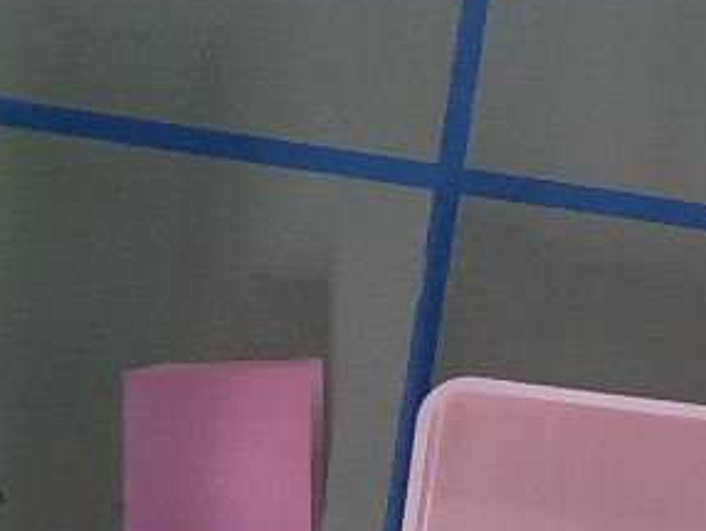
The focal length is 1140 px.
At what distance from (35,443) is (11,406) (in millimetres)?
17

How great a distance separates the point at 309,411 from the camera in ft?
1.235

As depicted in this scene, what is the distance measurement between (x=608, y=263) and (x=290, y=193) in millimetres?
125

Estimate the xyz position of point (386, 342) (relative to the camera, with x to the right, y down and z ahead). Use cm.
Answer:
(1.3, 2.9, 43.6)

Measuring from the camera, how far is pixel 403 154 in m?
0.437

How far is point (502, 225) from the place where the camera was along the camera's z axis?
0.436 metres

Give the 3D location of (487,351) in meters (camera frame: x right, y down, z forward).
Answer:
(0.052, 0.033, 0.434)

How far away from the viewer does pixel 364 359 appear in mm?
436

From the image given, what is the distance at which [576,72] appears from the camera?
1.430ft

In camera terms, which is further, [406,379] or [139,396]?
[406,379]

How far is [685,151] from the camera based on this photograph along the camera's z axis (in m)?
0.434

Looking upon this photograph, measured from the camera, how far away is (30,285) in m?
0.441

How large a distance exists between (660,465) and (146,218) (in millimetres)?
217

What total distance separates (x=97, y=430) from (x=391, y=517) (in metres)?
0.115

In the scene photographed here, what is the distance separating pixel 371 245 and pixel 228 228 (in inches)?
2.13

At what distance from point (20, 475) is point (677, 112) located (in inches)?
11.19

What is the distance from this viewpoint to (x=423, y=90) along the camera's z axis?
1.436ft

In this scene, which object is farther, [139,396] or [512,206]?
[512,206]

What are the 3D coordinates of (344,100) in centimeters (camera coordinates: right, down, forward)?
(-0.3, -6.3, 43.9)

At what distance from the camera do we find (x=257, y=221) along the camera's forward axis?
439mm
